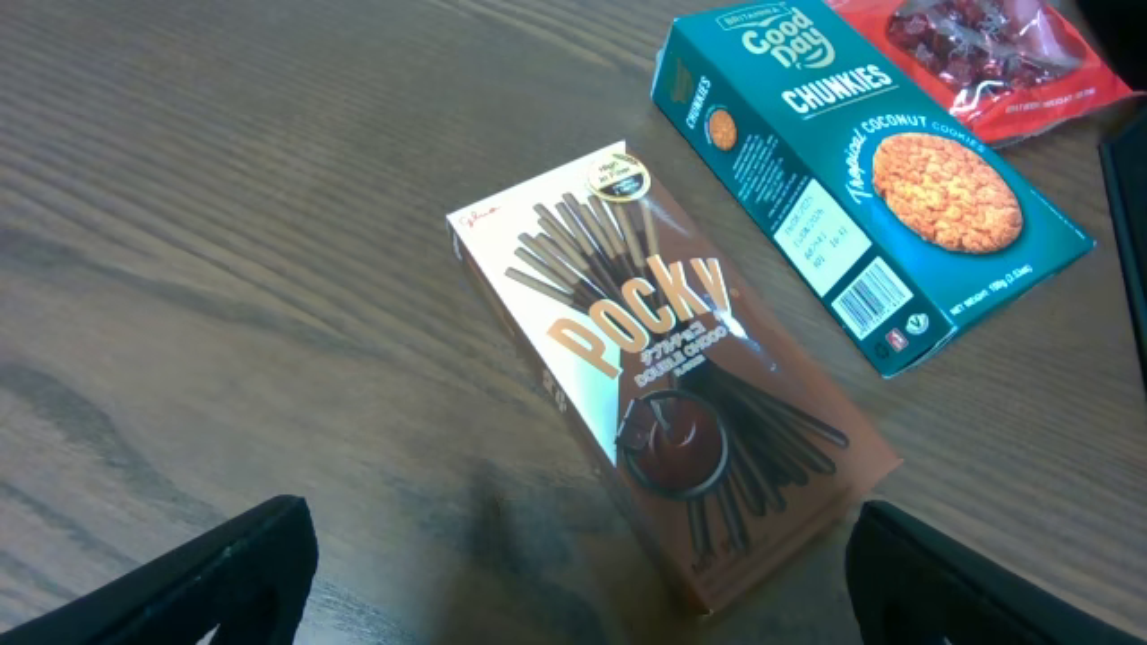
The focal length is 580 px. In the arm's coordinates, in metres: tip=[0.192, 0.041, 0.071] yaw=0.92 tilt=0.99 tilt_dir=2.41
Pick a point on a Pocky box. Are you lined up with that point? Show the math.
Pocky box: pixel (672, 387)
Going straight down, the gripper lands at: (539, 586)
Gap right in the image ≈ 0.036 m
Gap up in the image ≈ 0.053 m
Image right, in the arm's axes = (cos(yaw), sin(yaw)) = (cos(0.92), sin(0.92)) = (0.606, 0.796)
Image up, in the arm's axes = (-sin(yaw), cos(yaw)) = (-0.796, 0.606)
Move = gap right × image right + gap up × image up = 0.036 × (0.606, 0.796) + 0.053 × (-0.796, 0.606) = (-0.020, 0.061) m
Target = tip + move = (0.192, 0.041) + (-0.020, 0.061) = (0.172, 0.102) m
Distance to move = √((-0.020)² + 0.061²) = 0.064 m
Lined up (within 0.02 m)? 0.064 ≥ 0.02, so no
